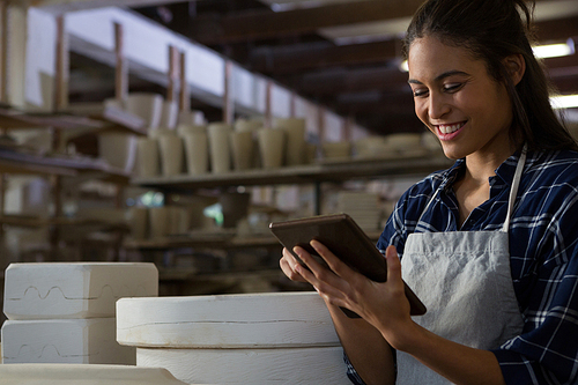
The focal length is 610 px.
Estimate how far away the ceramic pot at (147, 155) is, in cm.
409.8
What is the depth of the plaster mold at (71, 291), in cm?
143.5
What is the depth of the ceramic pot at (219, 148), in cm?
388.5
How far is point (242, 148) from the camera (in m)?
3.828
